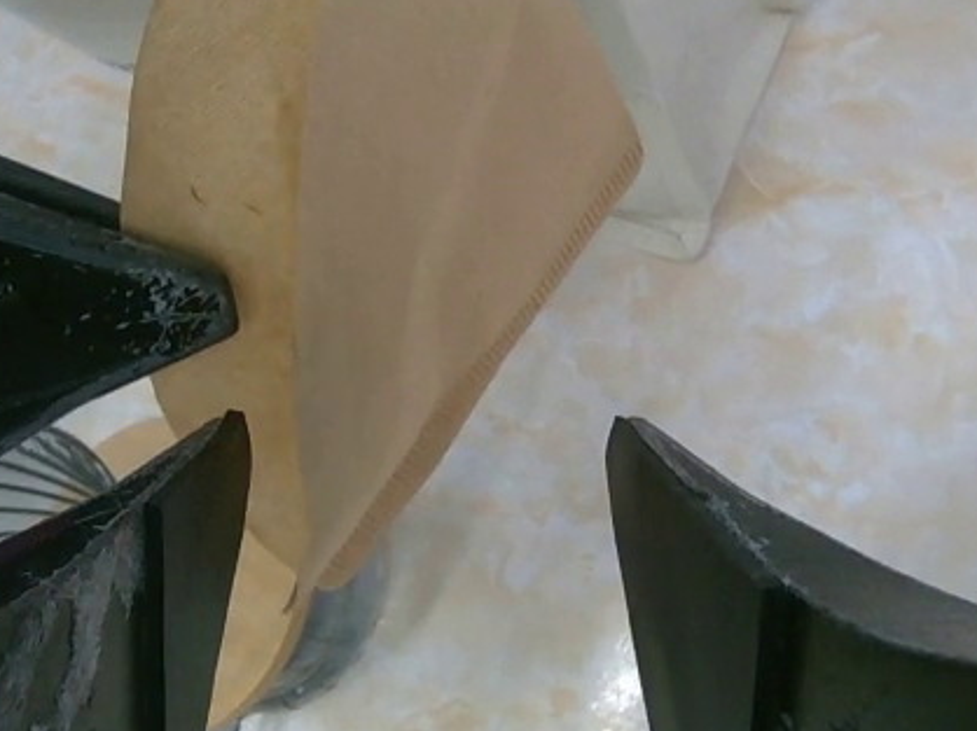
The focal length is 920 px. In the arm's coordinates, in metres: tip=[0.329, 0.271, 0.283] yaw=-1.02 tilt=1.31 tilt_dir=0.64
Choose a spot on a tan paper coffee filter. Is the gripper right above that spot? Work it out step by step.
Tan paper coffee filter: pixel (382, 124)
Spot straight below the gripper: (640, 608)
Error right in the image ~ 0.005 m (measured in the arm's xy plane; from this camera angle, the point appears left of the landing spot)
Error up in the image ~ 0.037 m
Image right, in the arm's axes = (cos(yaw), sin(yaw)) = (cos(-1.02), sin(-1.02)) = (0.523, -0.852)
Image up, in the arm's axes = (-sin(yaw), cos(yaw)) = (0.852, 0.523)
Move = error right * image right + error up * image up = 0.005 * (0.523, -0.852) + 0.037 * (0.852, 0.523) = (0.034, 0.015) m
Target = tip + move = (0.329, 0.271) + (0.034, 0.015) = (0.363, 0.286) m
Distance to move = sqrt(0.034**2 + 0.015**2) = 0.037 m
Lined up (within 0.02 m)? 0.037 >= 0.02, so no
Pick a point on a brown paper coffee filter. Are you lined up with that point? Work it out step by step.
Brown paper coffee filter: pixel (260, 634)
Spot straight below the gripper: (640, 608)
Error right in the image ~ -0.119 m
Error up in the image ~ -0.015 m
Image right, in the arm's axes = (cos(yaw), sin(yaw)) = (cos(-1.02), sin(-1.02)) = (0.523, -0.852)
Image up, in the arm's axes = (-sin(yaw), cos(yaw)) = (0.852, 0.523)
Move = error right * image right + error up * image up = -0.119 * (0.523, -0.852) + (-0.015) * (0.852, 0.523) = (-0.075, 0.094) m
Target = tip + move = (0.329, 0.271) + (-0.075, 0.094) = (0.254, 0.365) m
Distance to move = sqrt((-0.075)**2 + 0.094**2) = 0.120 m
Lined up (within 0.02 m)? 0.120 >= 0.02, so no
